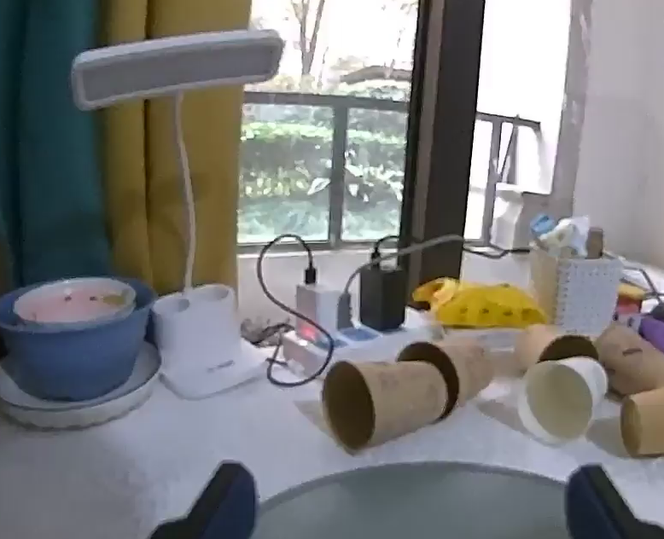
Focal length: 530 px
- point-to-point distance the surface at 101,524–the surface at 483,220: 250.1 cm
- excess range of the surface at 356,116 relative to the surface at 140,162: 161.9 cm
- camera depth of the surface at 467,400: 44.2 cm
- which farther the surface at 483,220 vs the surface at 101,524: The surface at 483,220
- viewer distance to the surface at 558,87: 231.4 cm
